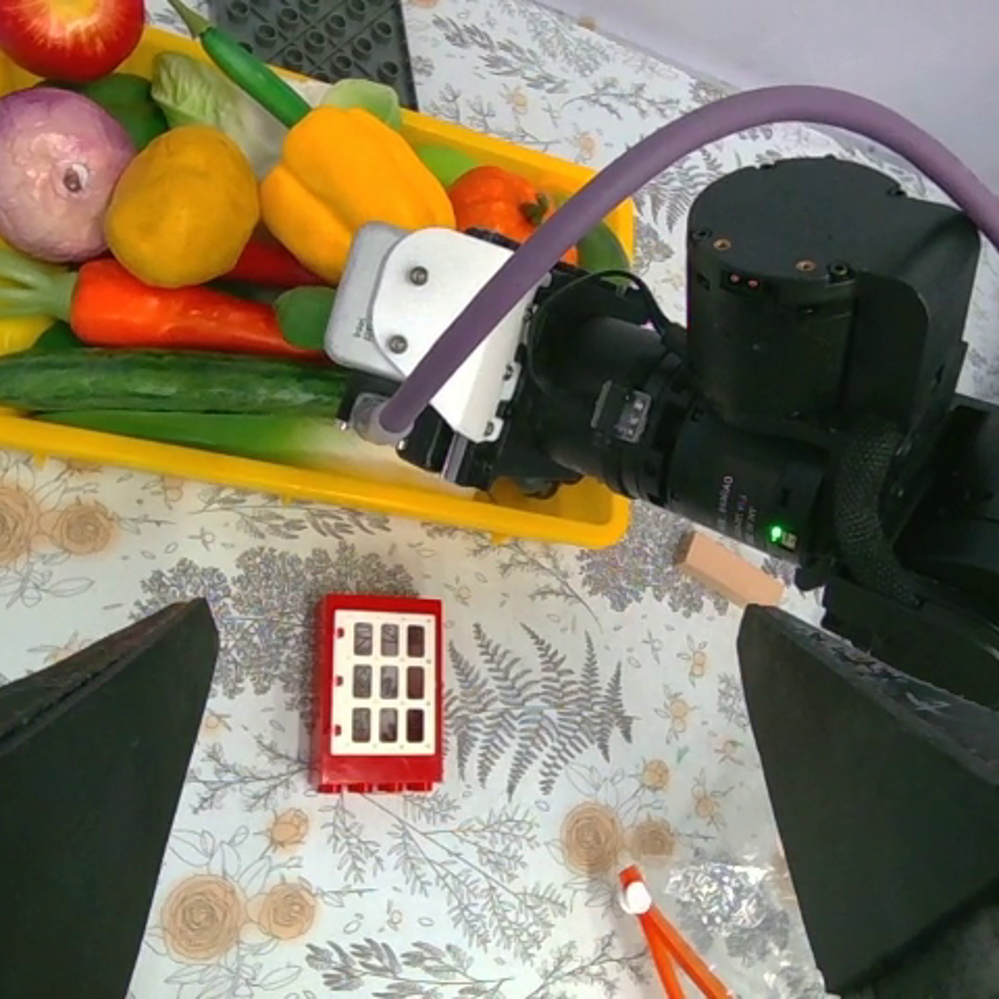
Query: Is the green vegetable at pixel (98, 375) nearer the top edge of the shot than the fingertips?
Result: Yes.
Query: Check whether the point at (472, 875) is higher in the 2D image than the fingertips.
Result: No.
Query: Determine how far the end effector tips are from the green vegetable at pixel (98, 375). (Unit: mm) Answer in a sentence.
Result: From the fingertips, the distance to the green vegetable at pixel (98, 375) comes to 309 mm.
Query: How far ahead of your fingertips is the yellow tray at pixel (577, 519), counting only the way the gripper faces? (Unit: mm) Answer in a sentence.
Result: Measured along the approach axis, the fingertips are short of the yellow tray at pixel (577, 519) by 248 mm.
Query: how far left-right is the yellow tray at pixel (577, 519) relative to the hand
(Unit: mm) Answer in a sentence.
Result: The arm's lateral step to align the jaws with the yellow tray at pixel (577, 519) is 54 mm right.
